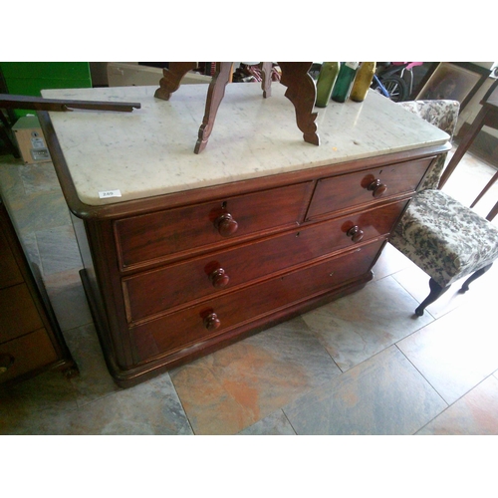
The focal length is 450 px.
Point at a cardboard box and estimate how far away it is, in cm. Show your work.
Pixel: (31, 140)
Endpoints: (23, 117), (39, 161)
Size in pixels = √((39 - 23)² + (161 - 117)²) = 47 px
Actual size ≈ 26.7 cm
Depth = focal length · actual size / size in pixels = 450 · 26.7 / 47 = 255.6 cm
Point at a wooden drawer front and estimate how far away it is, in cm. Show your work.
Pixel: (248, 261)
Endpoints: (126, 301), (401, 211)
Size in pixels = √((401 - 126)² + (301 - 211)²) = 289 px
Actual size ≈ 93.9 cm
Depth = focal length · actual size / size in pixels = 450 · 93.9 / 289 = 146.2 cm
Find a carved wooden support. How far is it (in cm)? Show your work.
Pixel: (220, 80)
Endpoints: (156, 90), (314, 100)
Size in pixels = √((314 - 156)² + (100 - 90)²) = 158 px
Actual size ≈ 45.0 cm
Depth = focal length · actual size / size in pixels = 450 · 45.0 / 158 = 128.2 cm
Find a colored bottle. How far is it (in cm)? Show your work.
Pixel: (326, 83)
Endpoints: (320, 107), (332, 63)
Size in pixels = √((332 - 320)² + (107 - 63)²) = 46 px
Actual size ≈ 15.1 cm
Depth = focal length · actual size / size in pixels = 450 · 15.1 / 46 = 147.7 cm
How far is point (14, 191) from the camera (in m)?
2.39
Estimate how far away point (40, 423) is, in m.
1.52
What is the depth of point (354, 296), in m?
2.18
